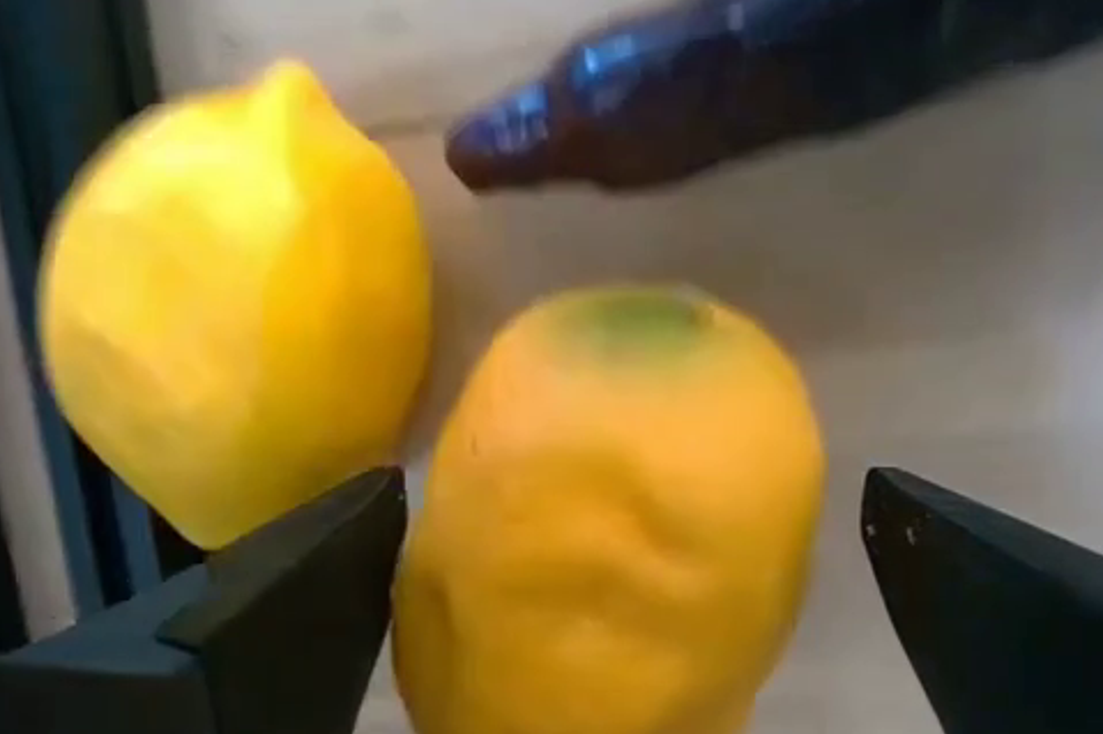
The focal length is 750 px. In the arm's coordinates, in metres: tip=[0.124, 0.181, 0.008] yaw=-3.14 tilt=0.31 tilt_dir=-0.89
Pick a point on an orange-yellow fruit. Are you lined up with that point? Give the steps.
Orange-yellow fruit: at (604, 567)
Spot straight below the gripper: (644, 506)
Offset right in the image: about -0.001 m
Offset up in the image: about 0.001 m
Image right, in the arm's axes = (cos(yaw), sin(yaw)) = (cos(-3.14), sin(-3.14)) = (-1.000, -0.002)
Image up, in the arm's axes = (-sin(yaw), cos(yaw)) = (0.002, -1.000)
Move = offset right * image right + offset up * image up = -0.001 * (-1.000, -0.002) + 0.001 * (0.002, -1.000) = (0.001, -0.001) m
New position = tip + move = (0.124, 0.181) + (0.001, -0.001) = (0.125, 0.180) m
Length of the move = sqrt(0.001^2 + (-0.001)^2) = 0.001 m
Lined up (within 0.02 m)? 0.001 < 0.02, so yes
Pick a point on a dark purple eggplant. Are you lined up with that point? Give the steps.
Dark purple eggplant: at (802, 60)
Spot straight below the gripper: (644, 506)
Offset right in the image: about 0.020 m
Offset up in the image: about 0.061 m
Image right, in the arm's axes = (cos(yaw), sin(yaw)) = (cos(-3.14), sin(-3.14)) = (-1.000, -0.002)
Image up, in the arm's axes = (-sin(yaw), cos(yaw)) = (0.002, -1.000)
Move = offset right * image right + offset up * image up = 0.020 * (-1.000, -0.002) + 0.061 * (0.002, -1.000) = (-0.020, -0.061) m
New position = tip + move = (0.124, 0.181) + (-0.020, -0.061) = (0.104, 0.120) m
Length of the move = sqrt((-0.020)^2 + (-0.061)^2) = 0.064 m
Lined up (within 0.02 m)? 0.064 >= 0.02, so no
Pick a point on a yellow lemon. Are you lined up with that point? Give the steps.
Yellow lemon: at (238, 300)
Spot straight below the gripper: (644, 506)
Offset right in the image: about -0.049 m
Offset up in the image: about 0.030 m
Image right, in the arm's axes = (cos(yaw), sin(yaw)) = (cos(-3.14), sin(-3.14)) = (-1.000, -0.002)
Image up, in the arm's axes = (-sin(yaw), cos(yaw)) = (0.002, -1.000)
Move = offset right * image right + offset up * image up = -0.049 * (-1.000, -0.002) + 0.030 * (0.002, -1.000) = (0.049, -0.030) m
New position = tip + move = (0.124, 0.181) + (0.049, -0.030) = (0.173, 0.151) m
Length of the move = sqrt(0.049^2 + (-0.030)^2) = 0.057 m
Lined up (within 0.02 m)? 0.057 >= 0.02, so no
